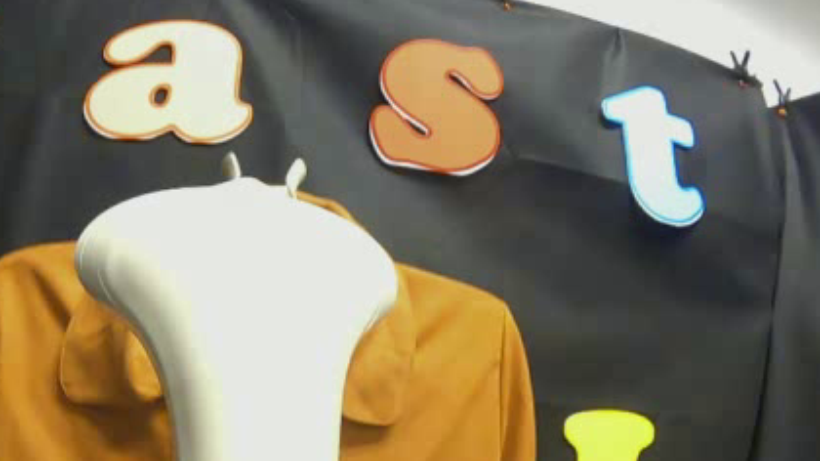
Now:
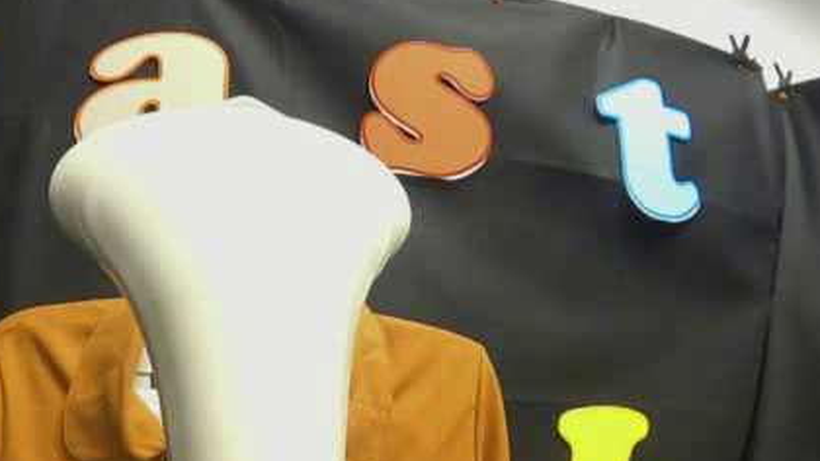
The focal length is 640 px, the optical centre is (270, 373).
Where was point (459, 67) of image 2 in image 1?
[469, 65]
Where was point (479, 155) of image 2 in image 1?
[487, 152]
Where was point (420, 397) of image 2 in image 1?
[444, 349]
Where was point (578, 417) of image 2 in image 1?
[584, 420]
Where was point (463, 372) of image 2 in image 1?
[487, 326]
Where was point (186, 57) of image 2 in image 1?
[200, 45]
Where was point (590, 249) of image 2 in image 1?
[596, 252]
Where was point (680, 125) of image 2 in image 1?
[683, 133]
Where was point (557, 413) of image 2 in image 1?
[563, 416]
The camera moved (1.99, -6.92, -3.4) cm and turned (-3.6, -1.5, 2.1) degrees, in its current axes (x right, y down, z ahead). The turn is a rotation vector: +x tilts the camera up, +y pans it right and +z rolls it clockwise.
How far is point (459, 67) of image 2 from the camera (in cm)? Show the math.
In image 1: (469, 65)
Lens distortion: too large to triangulate
Estimated depth ≈ 82.2 cm
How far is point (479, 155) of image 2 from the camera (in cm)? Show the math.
In image 1: (487, 152)
Lens distortion: too large to triangulate
Estimated depth ≈ 83.5 cm
